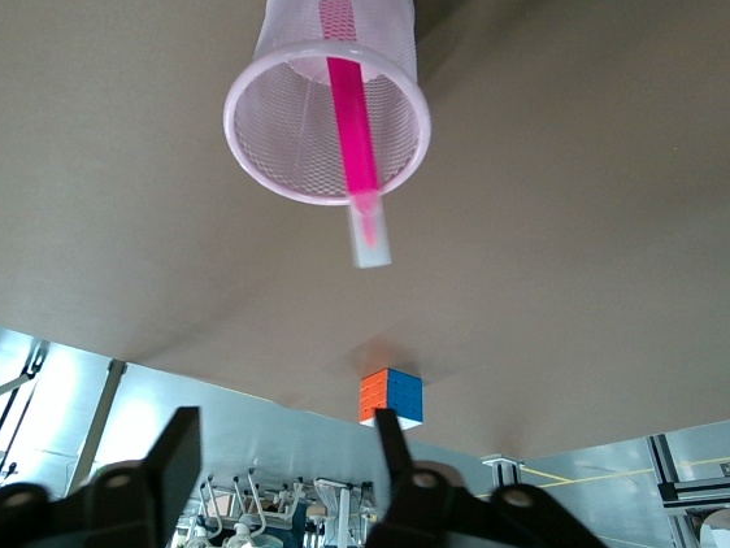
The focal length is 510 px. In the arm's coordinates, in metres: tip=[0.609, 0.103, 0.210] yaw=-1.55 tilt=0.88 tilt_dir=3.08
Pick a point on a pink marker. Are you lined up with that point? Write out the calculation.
Pink marker: pixel (356, 151)
Where the gripper would land, going straight down: (332, 46)
Offset right in the picture ≈ 0.017 m
Offset up in the picture ≈ 0.003 m
Picture right, in the arm's axes = (cos(yaw), sin(yaw)) = (cos(-1.55), sin(-1.55)) = (0.021, -1.000)
Picture up, in the arm's axes = (-sin(yaw), cos(yaw)) = (1.000, 0.021)
Move = offset right * picture right + offset up * picture up = 0.017 * (0.021, -1.000) + 0.003 * (1.000, 0.021) = (0.003, -0.017) m
Target = tip + move = (0.609, 0.103) + (0.003, -0.017) = (0.612, 0.086) m
Distance to move = sqrt(0.003^2 + (-0.017)^2) = 0.017 m
Lined up (within 0.02 m)? 0.017 < 0.02, so yes
